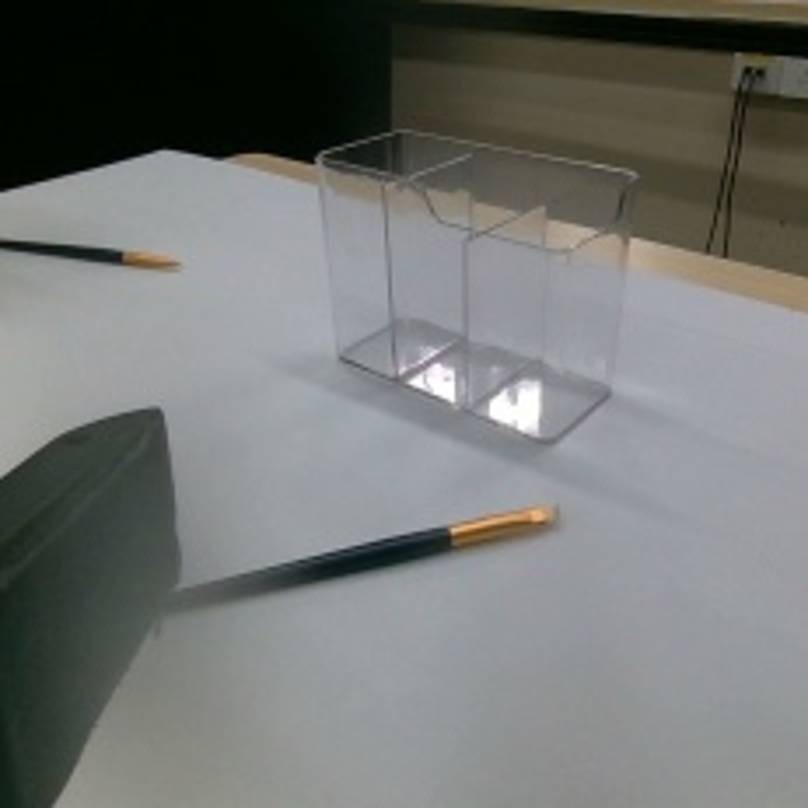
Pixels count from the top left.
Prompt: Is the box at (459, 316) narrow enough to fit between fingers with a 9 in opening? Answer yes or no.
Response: Yes.

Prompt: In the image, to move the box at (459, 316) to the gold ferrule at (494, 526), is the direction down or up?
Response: Down.

